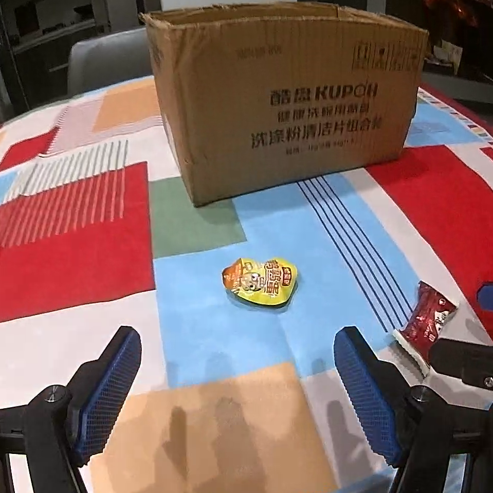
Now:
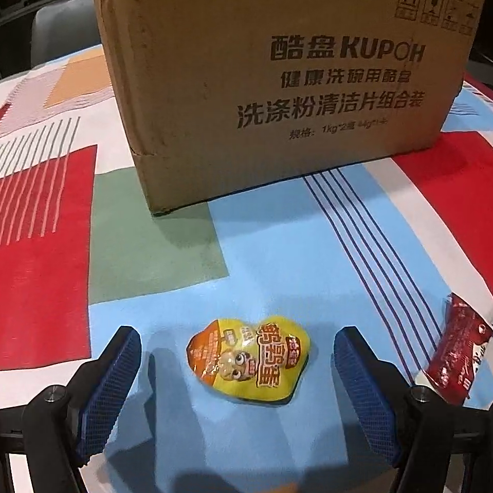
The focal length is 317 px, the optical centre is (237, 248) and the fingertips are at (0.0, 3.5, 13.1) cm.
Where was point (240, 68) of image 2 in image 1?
[252, 111]
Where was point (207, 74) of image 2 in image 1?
[233, 116]
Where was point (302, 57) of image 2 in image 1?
[290, 102]
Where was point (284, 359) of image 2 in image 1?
[281, 279]
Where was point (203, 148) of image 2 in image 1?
[230, 162]
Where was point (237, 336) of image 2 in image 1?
[252, 265]
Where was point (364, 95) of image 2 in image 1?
[335, 123]
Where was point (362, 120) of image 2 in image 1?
[335, 140]
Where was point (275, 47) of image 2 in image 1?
[273, 97]
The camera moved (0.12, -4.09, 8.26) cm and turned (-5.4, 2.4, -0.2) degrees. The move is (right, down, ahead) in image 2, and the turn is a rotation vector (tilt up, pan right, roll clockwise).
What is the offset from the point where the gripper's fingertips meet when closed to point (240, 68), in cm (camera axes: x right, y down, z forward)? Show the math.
In image 1: (252, 111)
Lens distortion: too large to triangulate
Depth by eye ≈ 12.1 cm
Right of the camera ≈ 0.2 cm
Down from the camera ≈ -7.8 cm
Offset = (right, down, depth) - fingertips = (0.2, -7.8, 12.1) - (0.0, 3.5, 13.1) = (0.2, -11.3, -1.0) cm
Between the fingers? no
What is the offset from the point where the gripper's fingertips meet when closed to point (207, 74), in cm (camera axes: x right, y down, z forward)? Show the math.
In image 1: (233, 116)
Lens distortion: too large to triangulate
Depth by eye ≈ 11.8 cm
Right of the camera ≈ -1.2 cm
Down from the camera ≈ -7.3 cm
Offset = (right, down, depth) - fingertips = (-1.2, -7.3, 11.8) - (0.0, 3.5, 13.1) = (-1.2, -10.8, -1.3) cm
Between the fingers? no
